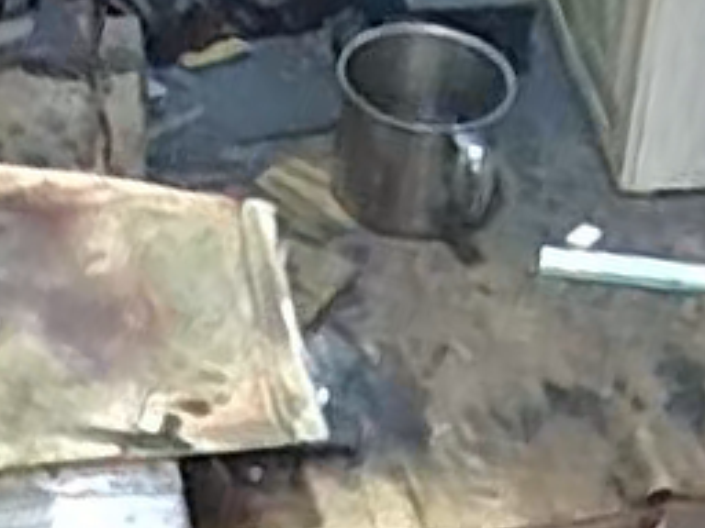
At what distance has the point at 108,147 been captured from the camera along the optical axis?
850 millimetres

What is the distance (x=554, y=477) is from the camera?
2.470 feet

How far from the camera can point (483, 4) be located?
3.163ft

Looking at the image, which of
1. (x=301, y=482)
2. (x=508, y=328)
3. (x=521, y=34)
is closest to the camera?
(x=301, y=482)

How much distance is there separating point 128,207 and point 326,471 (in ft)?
0.459

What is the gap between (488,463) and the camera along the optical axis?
2.471ft

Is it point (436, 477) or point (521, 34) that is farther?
point (521, 34)

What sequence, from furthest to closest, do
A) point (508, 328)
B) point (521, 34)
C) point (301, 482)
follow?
point (521, 34), point (508, 328), point (301, 482)

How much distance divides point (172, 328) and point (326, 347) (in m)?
0.100

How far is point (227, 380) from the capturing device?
28.32 inches

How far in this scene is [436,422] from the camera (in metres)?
0.780

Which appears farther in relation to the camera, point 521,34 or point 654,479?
point 521,34

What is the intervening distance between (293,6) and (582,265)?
0.209 metres

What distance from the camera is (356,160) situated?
86.2 cm

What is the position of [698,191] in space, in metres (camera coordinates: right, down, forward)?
(0.175, -0.037, 0.922)

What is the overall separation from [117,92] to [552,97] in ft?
0.716

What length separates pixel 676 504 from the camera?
75.8 cm

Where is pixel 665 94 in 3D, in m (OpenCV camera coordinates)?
(0.158, -0.085, 0.919)

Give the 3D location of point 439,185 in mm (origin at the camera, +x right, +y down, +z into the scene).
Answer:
(41, -37, 853)

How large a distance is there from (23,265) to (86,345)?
4.9cm

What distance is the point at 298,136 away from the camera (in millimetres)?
883

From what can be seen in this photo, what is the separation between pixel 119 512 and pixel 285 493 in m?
0.098

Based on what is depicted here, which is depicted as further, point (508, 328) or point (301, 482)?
point (508, 328)
